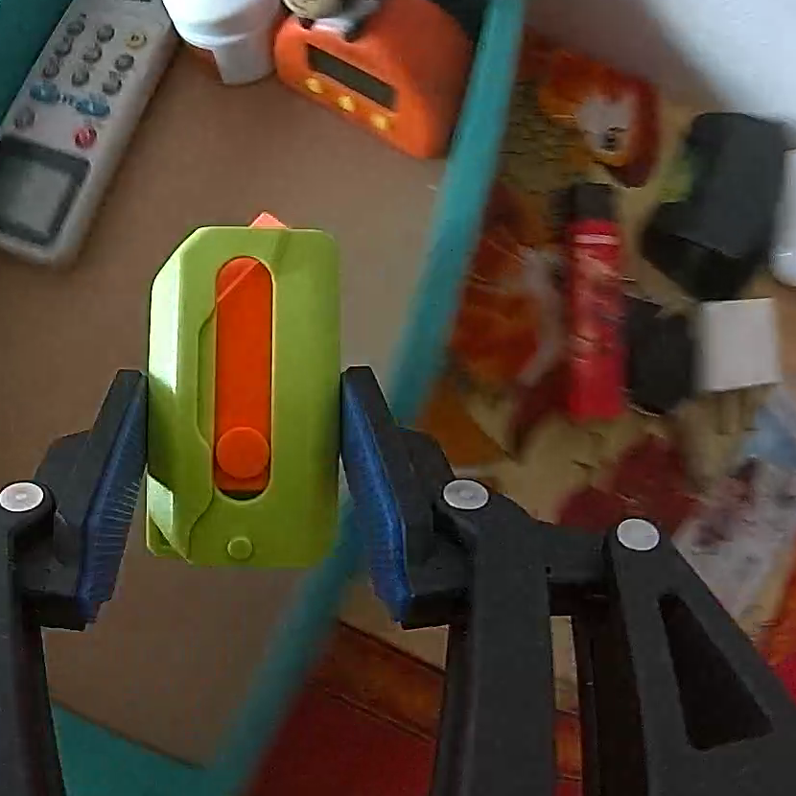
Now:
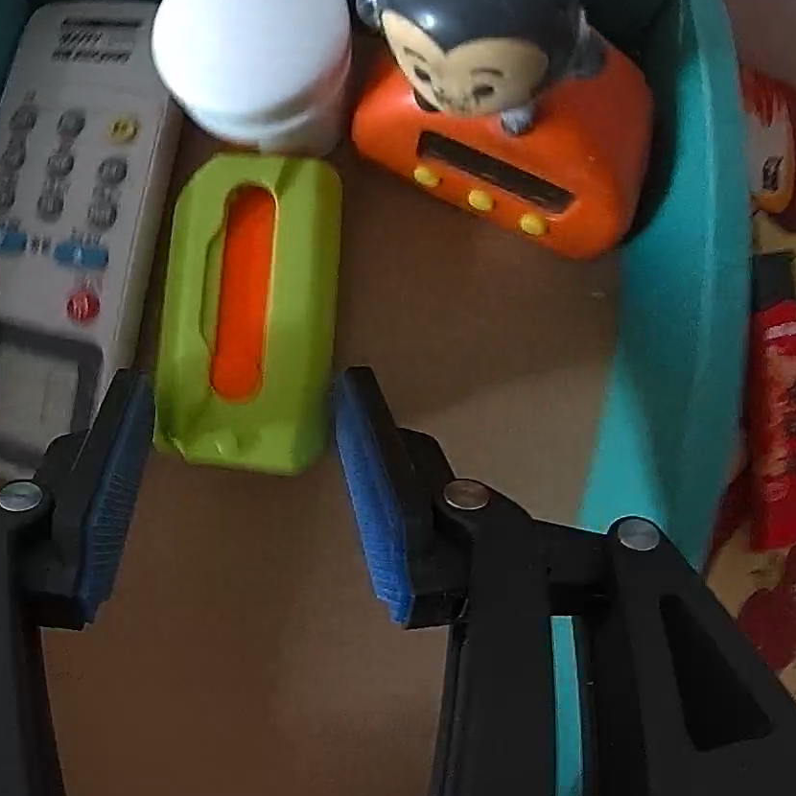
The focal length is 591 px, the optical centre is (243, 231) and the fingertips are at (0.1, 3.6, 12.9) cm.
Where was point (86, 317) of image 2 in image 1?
[86, 144]
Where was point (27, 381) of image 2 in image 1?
[36, 182]
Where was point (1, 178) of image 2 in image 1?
[53, 60]
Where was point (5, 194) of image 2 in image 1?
[53, 69]
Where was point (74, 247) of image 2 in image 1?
[89, 103]
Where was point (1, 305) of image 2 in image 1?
[32, 134]
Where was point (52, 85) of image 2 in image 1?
[98, 10]
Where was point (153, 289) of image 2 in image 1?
[136, 139]
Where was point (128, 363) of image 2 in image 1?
[108, 179]
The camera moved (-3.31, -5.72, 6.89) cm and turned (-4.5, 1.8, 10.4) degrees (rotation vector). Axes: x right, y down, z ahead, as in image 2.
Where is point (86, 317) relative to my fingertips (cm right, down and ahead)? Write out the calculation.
Same point in image 1: (86, 144)
Lens distortion: small
Corrected for the turn = (86, 144) rotated by (4.5, -1.8, -10.4) degrees = (46, 128)
Shift in y = 128 - 317 = -189 px
Pixels from centre = 128 - 231 = -103 px
Depth = (focal length · move down - pixels from centre · move ahead) / shift = (591 · (-5.72) - (-103) · 6.89) / (-189) = (-3380.52 - (-709.67)) / (-189) = -2670.85 / (-189) = 14.1 cm
Right of the camera ≈ -3.9 cm
Down from the camera ≈ 2.1 cm
From the fingertips = (right, down, depth) - fingertips = (-3.9, 2.1, 14.1) - (0.1, 3.6, 12.9) = (-4.0, -1.5, 1.2) cm
Between the fingers? no
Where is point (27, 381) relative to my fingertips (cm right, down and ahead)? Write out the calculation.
Same point in image 1: (36, 182)
Lens distortion: large, but it mostly cancels out here
Corrected for the turn = (36, 182) rotated by (4.5, -1.8, -10.4) degrees = (4, 175)
Shift in y = 175 - 381 = -206 px
Pixels from centre = 175 - 231 = -56 px
Depth = (focal length · move down - pixels from centre · move ahead) / shift = (591 · (-5.72) - (-56) · 6.89) / (-206) = (-3380.52 - (-385.84)) / (-206) = -2994.68 / (-206) = 14.5 cm
Right of the camera ≈ -5.7 cm
Down from the camera ≈ 4.0 cm
From the fingertips = (right, down, depth) - fingertips = (-5.7, 4.0, 14.5) - (0.1, 3.6, 12.9) = (-5.8, 0.4, 1.6) cm
Between the fingers? no
